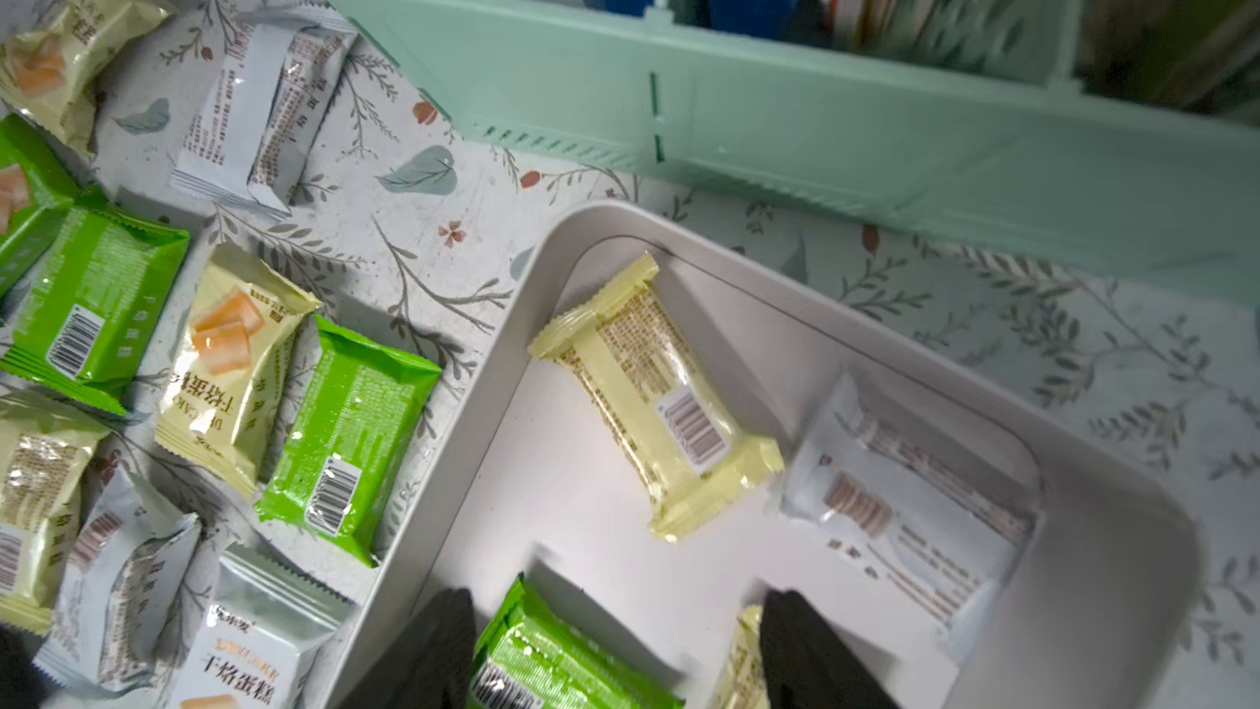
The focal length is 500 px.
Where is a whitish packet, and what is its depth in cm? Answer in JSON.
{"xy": [131, 552], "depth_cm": 18.7}
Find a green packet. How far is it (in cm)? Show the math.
Pixel: (369, 391)
Edges: (295, 424), (401, 460)
Size in the image = sqrt((401 - 295)^2 + (460 - 424)^2) = 112 px
Actual size ≈ 4.2 cm
Distance from the camera = focal length * actual size / size in the image = 500 * 4.2 / 112 = 18.8 cm
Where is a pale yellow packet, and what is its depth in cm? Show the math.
Pixel: (250, 308)
Edges: (200, 464), (268, 266)
Size in the image = sqrt((268 - 200)^2 + (464 - 266)^2) = 209 px
Actual size ≈ 8.1 cm
Distance from the camera = focal length * actual size / size in the image = 500 * 8.1 / 209 = 19.4 cm
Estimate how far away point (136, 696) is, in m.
0.213
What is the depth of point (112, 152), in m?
0.227
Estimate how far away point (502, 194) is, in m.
0.206
